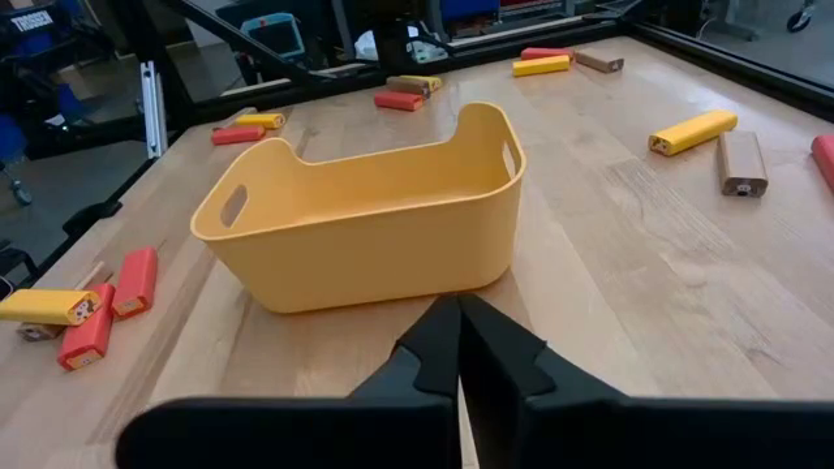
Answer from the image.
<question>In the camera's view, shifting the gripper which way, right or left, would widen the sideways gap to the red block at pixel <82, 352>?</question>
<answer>right</answer>
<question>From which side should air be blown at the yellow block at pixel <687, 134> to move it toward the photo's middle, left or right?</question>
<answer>right</answer>
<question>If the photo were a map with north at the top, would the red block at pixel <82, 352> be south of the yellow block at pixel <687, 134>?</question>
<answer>yes</answer>
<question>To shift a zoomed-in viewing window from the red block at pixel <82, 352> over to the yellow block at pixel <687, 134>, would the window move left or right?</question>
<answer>right</answer>
